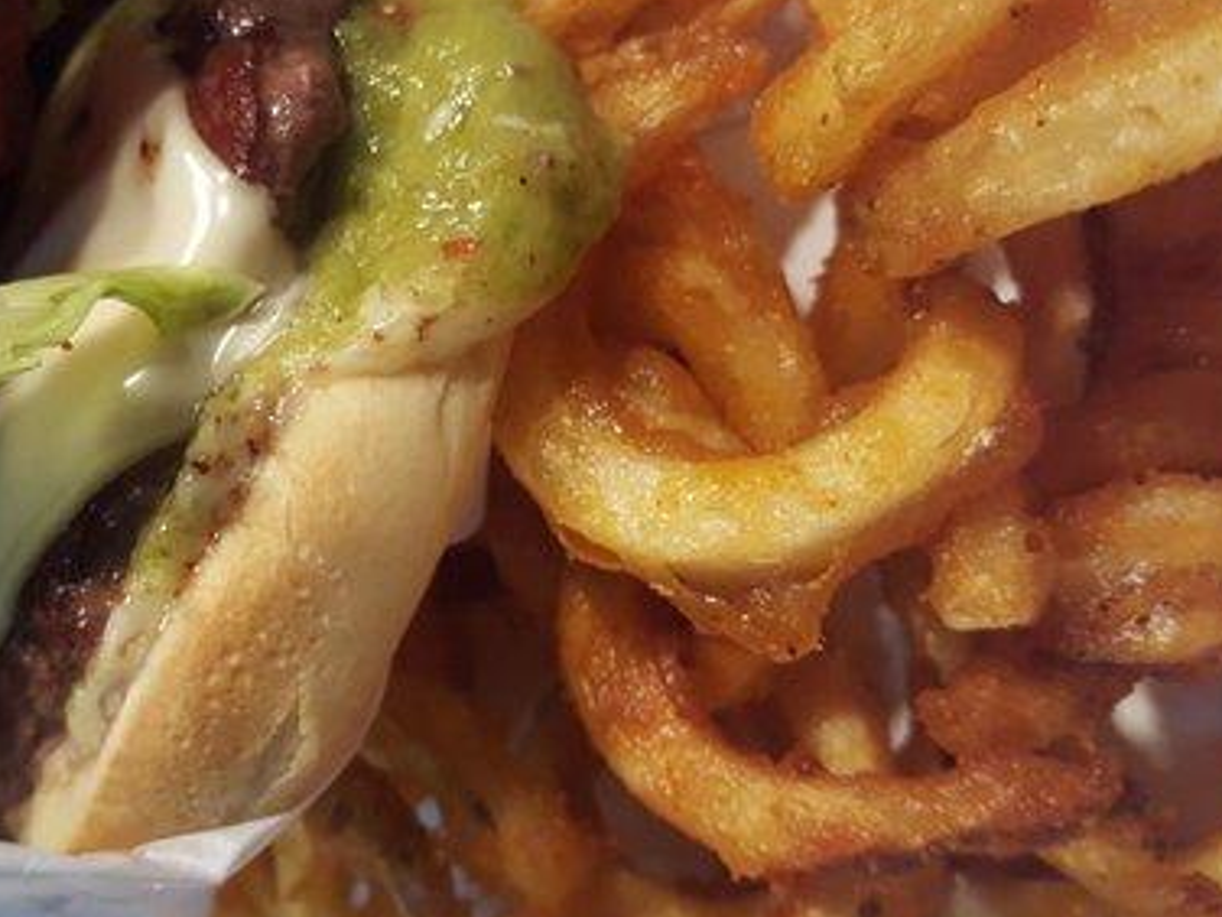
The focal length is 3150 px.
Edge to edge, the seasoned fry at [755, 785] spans 0.012 m.
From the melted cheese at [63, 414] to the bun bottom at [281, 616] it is 0.030 m.
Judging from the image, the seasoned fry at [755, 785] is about 0.055 m long.
